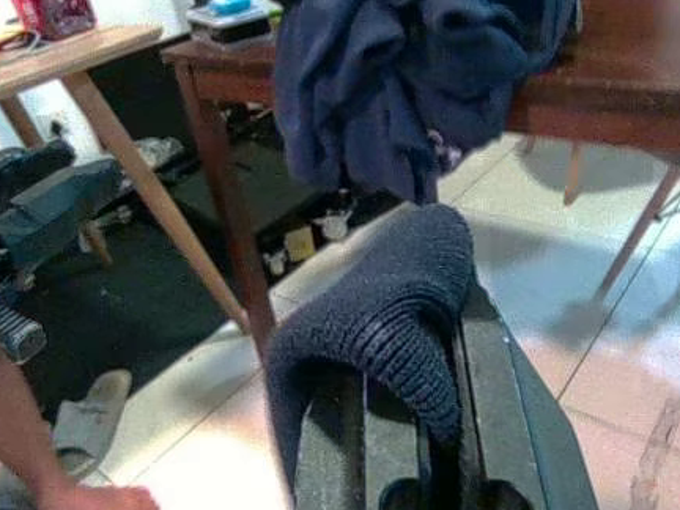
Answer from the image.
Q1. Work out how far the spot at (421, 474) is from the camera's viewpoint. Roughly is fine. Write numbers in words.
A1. seventy-one millimetres

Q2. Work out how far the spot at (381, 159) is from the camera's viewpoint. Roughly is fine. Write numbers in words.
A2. six hundred nineteen millimetres

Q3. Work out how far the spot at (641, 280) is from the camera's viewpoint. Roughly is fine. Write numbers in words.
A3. one thousand two hundred sixty-six millimetres

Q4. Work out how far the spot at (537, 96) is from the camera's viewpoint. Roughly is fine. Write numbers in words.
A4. five hundred sixty-seven millimetres

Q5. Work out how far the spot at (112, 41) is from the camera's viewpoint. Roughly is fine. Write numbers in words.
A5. one thousand seventy-eight millimetres

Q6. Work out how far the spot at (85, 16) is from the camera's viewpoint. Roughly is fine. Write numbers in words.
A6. one thousand one hundred nine millimetres

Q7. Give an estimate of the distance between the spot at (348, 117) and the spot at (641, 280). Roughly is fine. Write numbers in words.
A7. nine hundred millimetres

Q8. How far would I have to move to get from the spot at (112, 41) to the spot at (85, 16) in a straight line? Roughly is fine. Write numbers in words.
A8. eighty-eight millimetres

